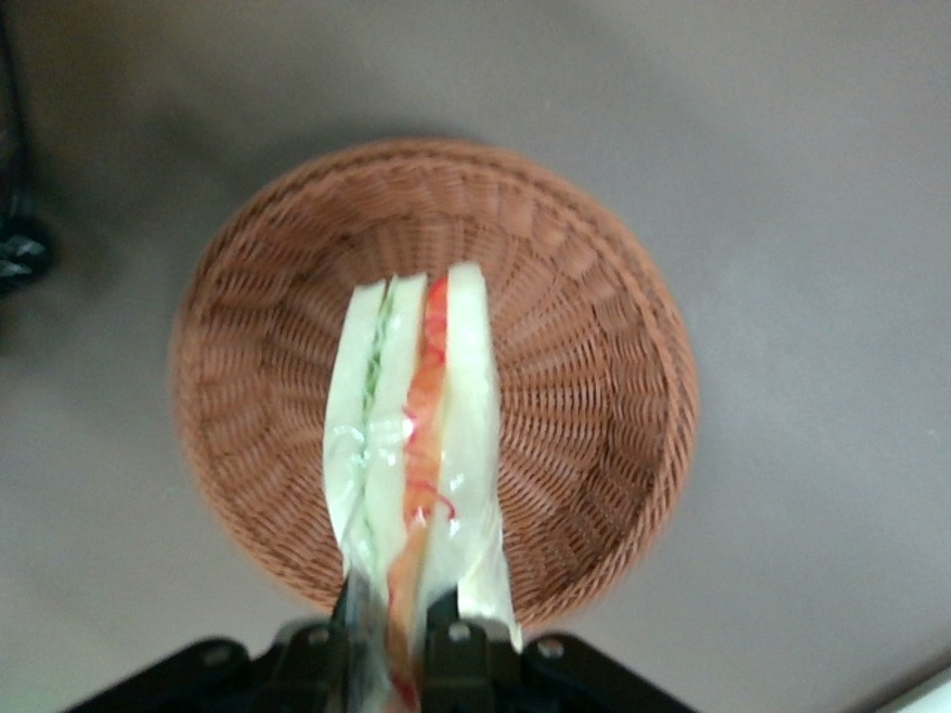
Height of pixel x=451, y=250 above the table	0.018 m
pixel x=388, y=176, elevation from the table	0.048 m
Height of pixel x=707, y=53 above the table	0.000 m
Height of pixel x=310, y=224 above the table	0.038 m
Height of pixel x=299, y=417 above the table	0.019 m
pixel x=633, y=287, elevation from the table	0.058 m
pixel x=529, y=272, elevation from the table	0.018 m
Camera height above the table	0.350 m
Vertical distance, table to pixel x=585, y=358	0.015 m
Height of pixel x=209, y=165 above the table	0.000 m
